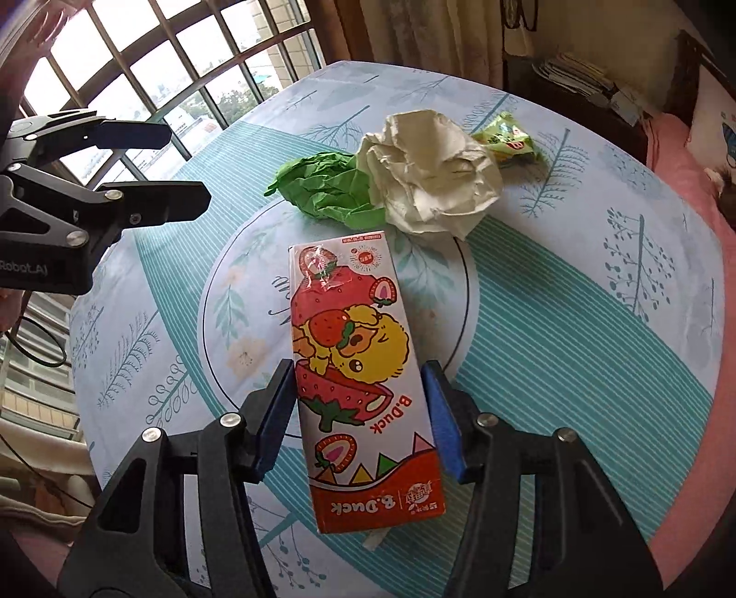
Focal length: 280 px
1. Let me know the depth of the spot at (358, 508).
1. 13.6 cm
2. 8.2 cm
2
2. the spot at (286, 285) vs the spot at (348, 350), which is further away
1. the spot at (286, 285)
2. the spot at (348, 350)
1
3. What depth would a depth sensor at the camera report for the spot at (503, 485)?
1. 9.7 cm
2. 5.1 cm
2
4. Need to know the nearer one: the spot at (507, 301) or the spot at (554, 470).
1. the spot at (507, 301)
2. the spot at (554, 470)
2
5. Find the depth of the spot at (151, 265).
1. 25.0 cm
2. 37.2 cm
1
